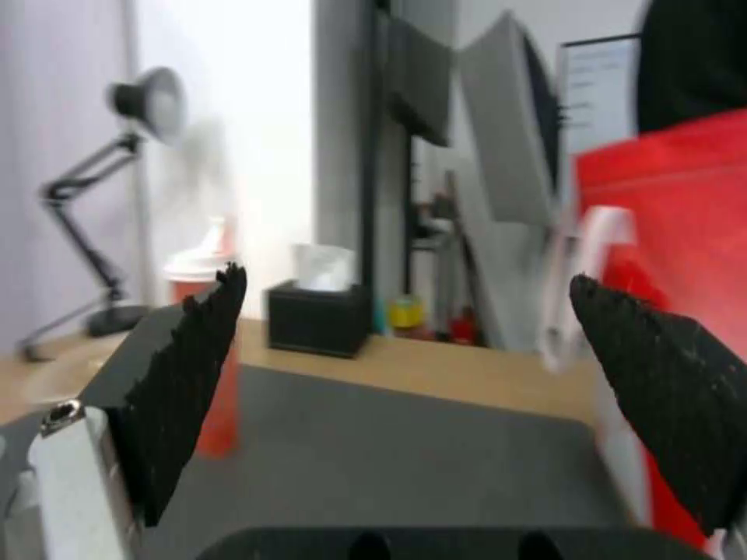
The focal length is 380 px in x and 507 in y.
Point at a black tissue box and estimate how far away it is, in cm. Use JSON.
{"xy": [325, 323], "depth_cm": 77.8}
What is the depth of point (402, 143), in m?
1.497
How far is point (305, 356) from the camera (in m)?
0.801
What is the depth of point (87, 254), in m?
0.892
